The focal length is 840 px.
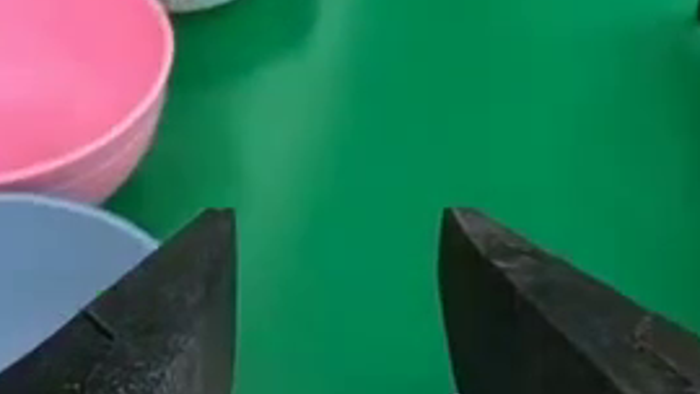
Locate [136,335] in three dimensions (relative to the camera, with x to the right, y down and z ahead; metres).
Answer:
(-0.018, 0.011, 0.070)

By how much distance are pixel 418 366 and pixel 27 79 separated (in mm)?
226

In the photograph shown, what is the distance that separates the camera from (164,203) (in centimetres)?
37.8

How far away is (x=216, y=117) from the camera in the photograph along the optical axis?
420mm

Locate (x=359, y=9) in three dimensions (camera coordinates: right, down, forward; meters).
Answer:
(0.005, -0.111, 0.493)

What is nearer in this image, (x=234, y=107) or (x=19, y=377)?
(x=19, y=377)

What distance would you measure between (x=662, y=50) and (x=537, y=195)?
0.149m

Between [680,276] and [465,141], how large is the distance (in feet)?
0.373

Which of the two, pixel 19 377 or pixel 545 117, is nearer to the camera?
pixel 19 377

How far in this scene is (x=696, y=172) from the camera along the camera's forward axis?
1.390 feet

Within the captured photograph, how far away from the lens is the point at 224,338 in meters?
0.086

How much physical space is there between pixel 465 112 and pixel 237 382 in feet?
0.627

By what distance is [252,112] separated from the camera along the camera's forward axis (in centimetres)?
42.5

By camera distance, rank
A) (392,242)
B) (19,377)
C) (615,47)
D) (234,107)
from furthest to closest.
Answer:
(615,47)
(234,107)
(392,242)
(19,377)

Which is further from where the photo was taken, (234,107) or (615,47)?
(615,47)

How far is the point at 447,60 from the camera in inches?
18.37

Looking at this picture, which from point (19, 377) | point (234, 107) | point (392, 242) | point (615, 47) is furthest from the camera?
point (615, 47)

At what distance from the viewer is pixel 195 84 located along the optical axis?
435 millimetres

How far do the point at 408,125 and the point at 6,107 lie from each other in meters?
0.197

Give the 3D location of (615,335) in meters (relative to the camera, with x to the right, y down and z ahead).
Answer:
(0.022, 0.012, 0.075)

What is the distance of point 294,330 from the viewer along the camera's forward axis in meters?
0.341

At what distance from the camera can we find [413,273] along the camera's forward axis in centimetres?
36.6
